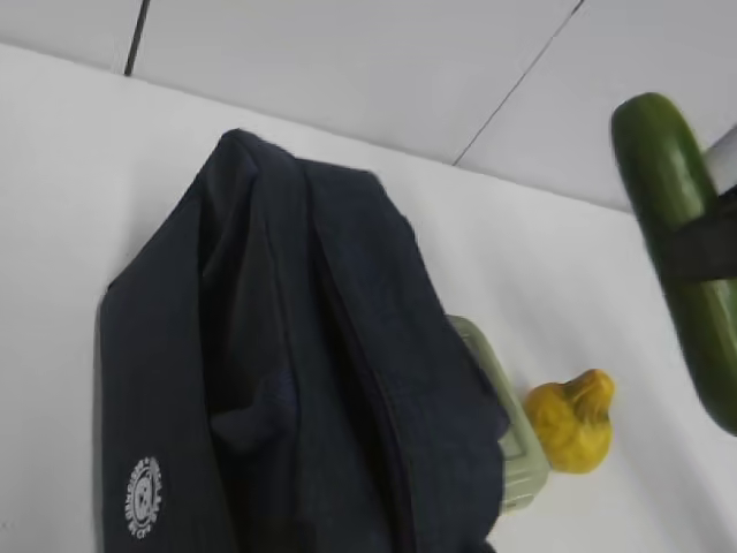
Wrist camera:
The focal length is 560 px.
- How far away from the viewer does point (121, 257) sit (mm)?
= 348
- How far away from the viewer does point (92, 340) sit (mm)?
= 315
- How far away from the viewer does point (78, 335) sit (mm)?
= 314
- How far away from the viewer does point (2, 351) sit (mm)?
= 295
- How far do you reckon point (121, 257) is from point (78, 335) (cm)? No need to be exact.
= 6
